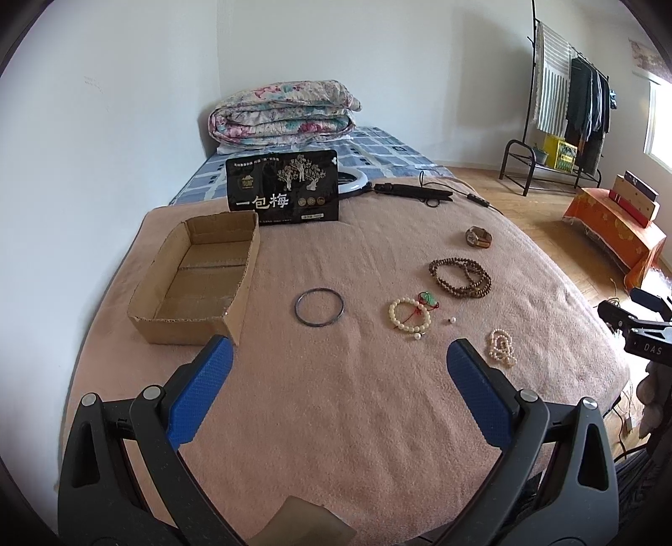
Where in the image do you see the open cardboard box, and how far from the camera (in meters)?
(196, 272), 0.418 meters

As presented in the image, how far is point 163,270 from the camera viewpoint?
0.376 meters

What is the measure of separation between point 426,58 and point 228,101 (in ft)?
4.531

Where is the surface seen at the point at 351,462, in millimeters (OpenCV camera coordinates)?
(15, 199, 206)

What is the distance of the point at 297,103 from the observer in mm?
1027

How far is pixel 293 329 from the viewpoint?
0.338 metres

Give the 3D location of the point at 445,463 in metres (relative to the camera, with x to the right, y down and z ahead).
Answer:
(0.114, 0.208, 0.194)

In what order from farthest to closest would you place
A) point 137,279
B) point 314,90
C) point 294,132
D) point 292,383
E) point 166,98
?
point 294,132
point 314,90
point 166,98
point 137,279
point 292,383

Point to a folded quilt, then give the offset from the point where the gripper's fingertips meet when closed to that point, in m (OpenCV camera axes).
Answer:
[283, 110], offset (-0.254, -0.768, 0.929)

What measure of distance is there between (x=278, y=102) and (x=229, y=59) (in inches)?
27.10

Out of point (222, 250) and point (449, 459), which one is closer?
point (449, 459)

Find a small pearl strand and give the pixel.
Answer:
(500, 346)

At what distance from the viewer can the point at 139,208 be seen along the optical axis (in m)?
0.546

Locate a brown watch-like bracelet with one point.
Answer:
(479, 237)

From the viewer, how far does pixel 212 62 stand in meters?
1.016

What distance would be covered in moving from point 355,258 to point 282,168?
239 mm

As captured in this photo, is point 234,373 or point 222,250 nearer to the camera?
point 234,373

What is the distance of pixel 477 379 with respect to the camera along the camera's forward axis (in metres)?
0.081

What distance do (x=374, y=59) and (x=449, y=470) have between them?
193.4 centimetres

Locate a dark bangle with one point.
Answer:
(318, 306)

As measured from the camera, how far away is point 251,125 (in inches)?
41.59

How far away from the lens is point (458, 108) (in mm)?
1582

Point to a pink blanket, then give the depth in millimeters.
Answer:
[357, 420], 242 millimeters
